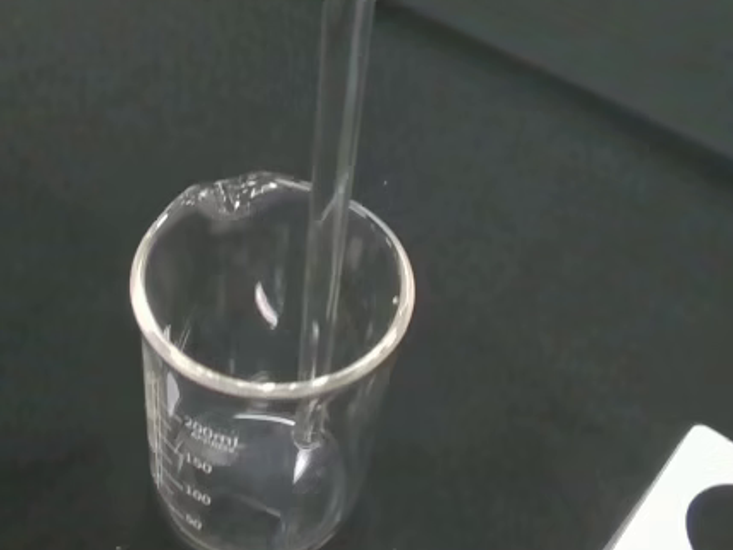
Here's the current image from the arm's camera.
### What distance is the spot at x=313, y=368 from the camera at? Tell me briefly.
293 millimeters or so.

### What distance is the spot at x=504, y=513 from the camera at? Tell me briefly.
326 millimeters or so.

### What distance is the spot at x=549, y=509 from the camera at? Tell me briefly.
329 millimeters or so.

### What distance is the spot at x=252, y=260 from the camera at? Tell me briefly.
277 millimeters or so.

